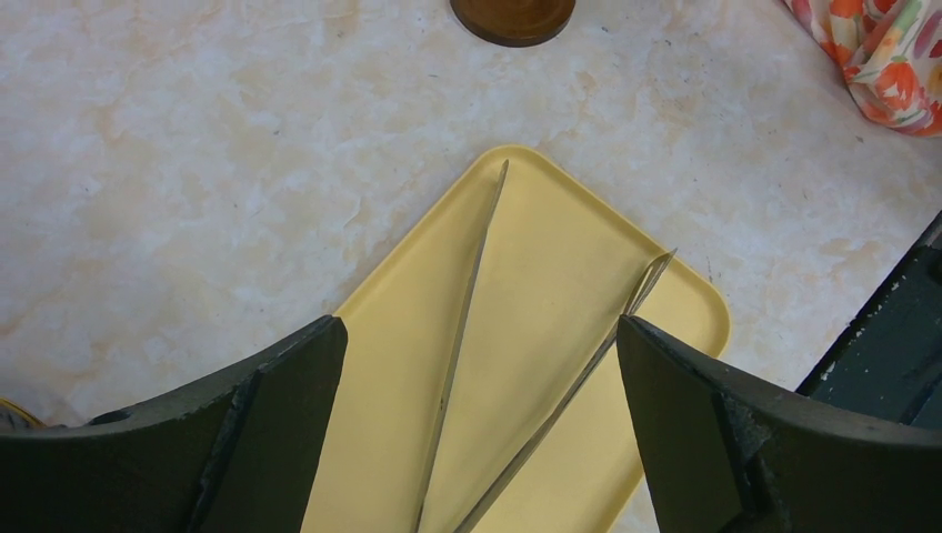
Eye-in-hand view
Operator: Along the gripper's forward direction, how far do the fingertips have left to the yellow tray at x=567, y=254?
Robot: About 15.1 centimeters.
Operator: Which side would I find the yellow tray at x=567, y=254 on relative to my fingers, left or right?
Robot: Right.
